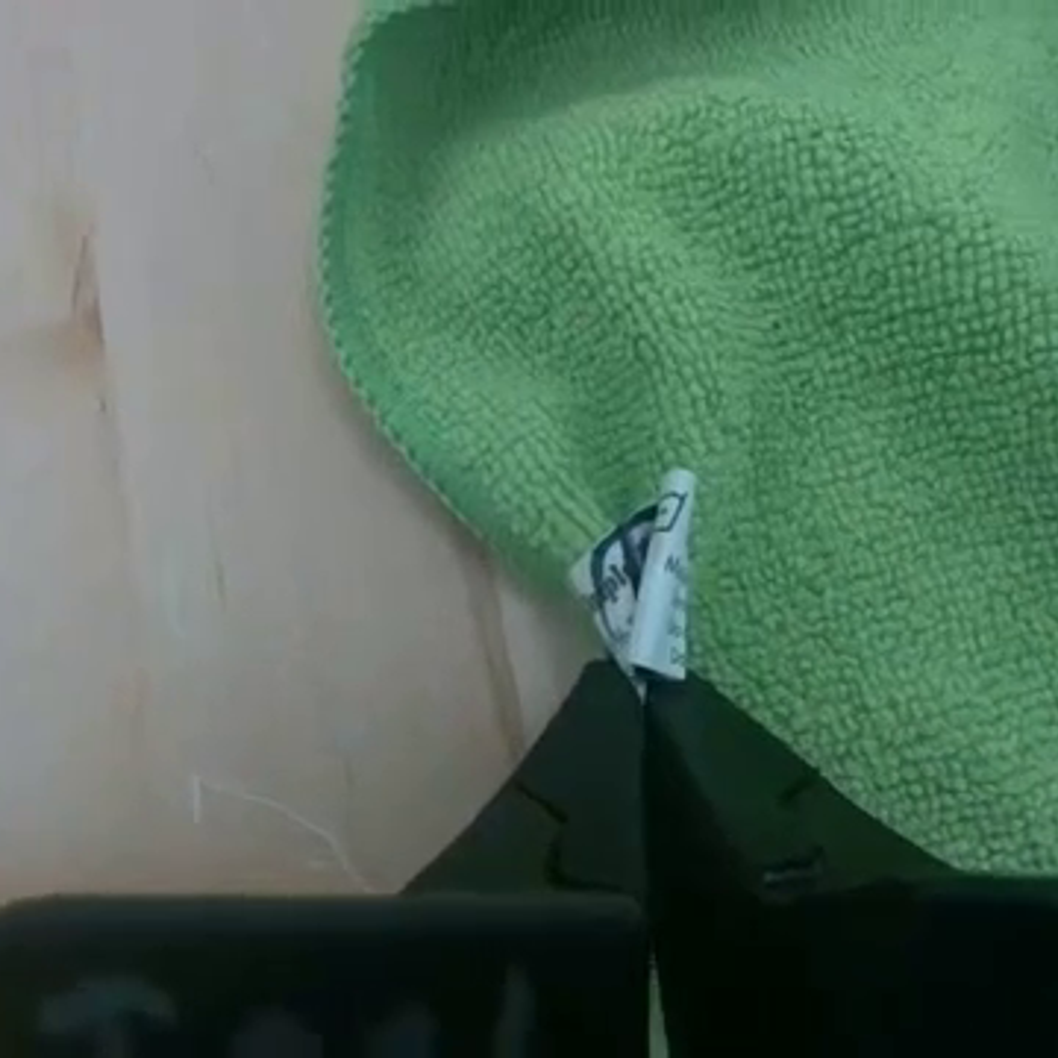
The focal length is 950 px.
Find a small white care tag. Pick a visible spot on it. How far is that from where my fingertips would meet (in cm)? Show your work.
Where the fingertips would meet: pixel (611, 696), depth ≈ 10.9 cm
Small white care tag: pixel (630, 577), depth ≈ 10.5 cm
Forward = object depth - fingertip depth = 10.5 - 10.9 = -0.4 cm
Right of the fingertips ≈ 0.2 cm
Down from the fingertips ≈ -1.4 cm
Straight-line distance = sqrt(forward^2 + right^2 + down^2) = sqrt((-0.4)^2 + 0.2^2 + (-1.4)^2) = 1.5 cm
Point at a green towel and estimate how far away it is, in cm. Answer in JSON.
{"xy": [983, 268], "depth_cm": 10.5}
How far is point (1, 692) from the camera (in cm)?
11.1
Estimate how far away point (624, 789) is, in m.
0.074
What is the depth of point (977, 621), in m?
0.107
